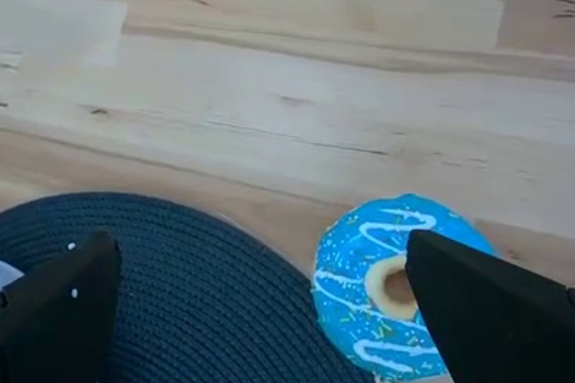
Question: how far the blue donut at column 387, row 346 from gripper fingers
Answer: Around 5 in

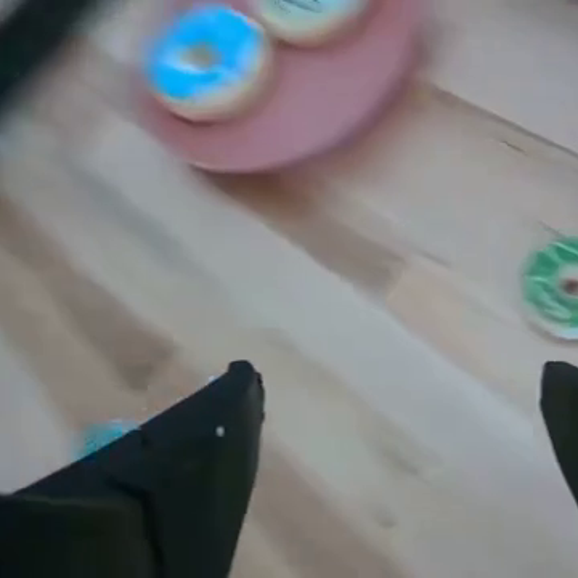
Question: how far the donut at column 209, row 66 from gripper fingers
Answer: Around 11 in

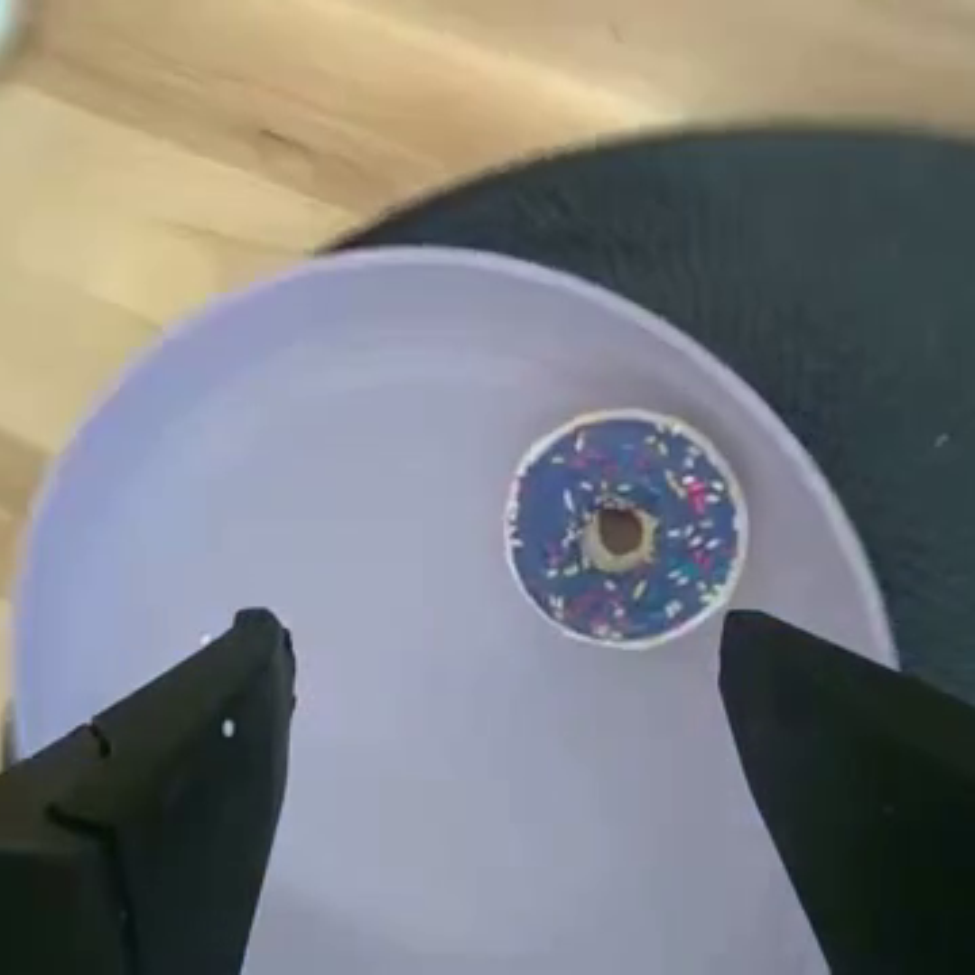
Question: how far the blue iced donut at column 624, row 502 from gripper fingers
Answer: Around 3 in

